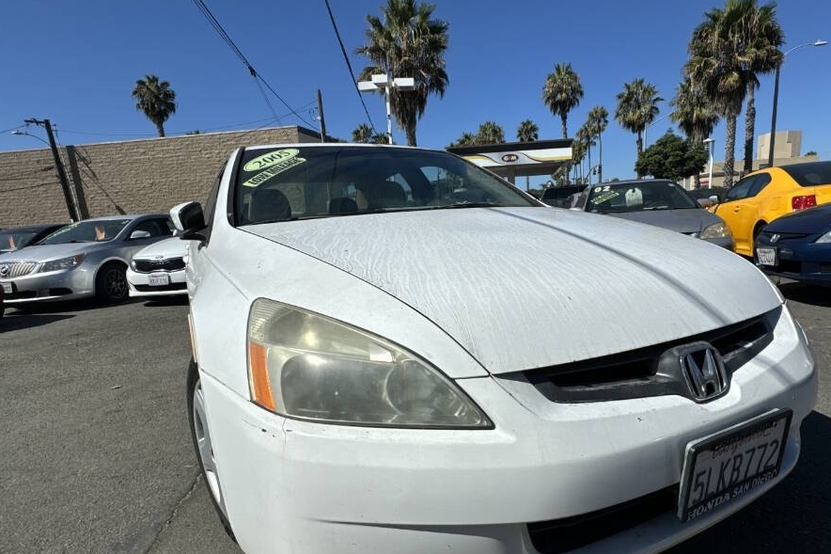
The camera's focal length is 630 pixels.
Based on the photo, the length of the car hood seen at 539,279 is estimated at 1.51m.
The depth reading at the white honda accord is 1.44m.
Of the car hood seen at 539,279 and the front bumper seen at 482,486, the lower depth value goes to the front bumper.
